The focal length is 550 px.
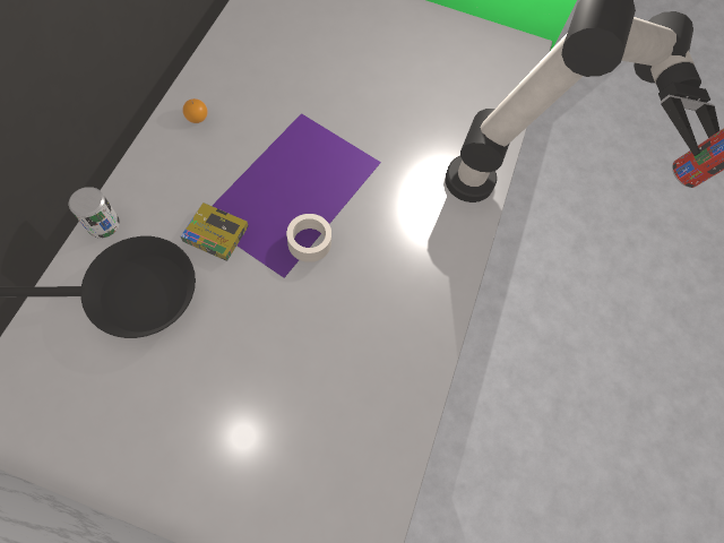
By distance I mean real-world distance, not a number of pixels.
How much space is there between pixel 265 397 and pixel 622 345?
144.9 centimetres

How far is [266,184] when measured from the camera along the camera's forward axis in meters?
1.361

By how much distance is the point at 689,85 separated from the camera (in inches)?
43.35

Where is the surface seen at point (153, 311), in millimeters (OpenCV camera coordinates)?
(-460, 88, 1204)

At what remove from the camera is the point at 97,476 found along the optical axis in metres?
1.065

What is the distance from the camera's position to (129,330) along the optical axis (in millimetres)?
1183

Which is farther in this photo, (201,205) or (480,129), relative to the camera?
(201,205)

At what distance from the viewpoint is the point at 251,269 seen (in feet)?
4.154

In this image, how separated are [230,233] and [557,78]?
2.502ft

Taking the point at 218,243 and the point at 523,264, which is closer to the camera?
the point at 218,243

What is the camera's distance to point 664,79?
3.645ft

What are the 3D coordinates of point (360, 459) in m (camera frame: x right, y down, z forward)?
(-0.003, 0.384, 1.114)

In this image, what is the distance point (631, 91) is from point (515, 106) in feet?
5.861

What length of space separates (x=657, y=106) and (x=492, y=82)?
138.2 centimetres

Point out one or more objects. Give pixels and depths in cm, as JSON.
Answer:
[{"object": "can", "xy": [94, 212], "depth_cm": 117.7}, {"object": "pan", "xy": [129, 287], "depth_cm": 122.2}, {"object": "box", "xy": [214, 231], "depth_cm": 126.9}]

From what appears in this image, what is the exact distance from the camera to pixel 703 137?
244.8cm

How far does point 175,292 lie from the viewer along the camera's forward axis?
1226mm

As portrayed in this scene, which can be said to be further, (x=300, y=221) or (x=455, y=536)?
(x=455, y=536)
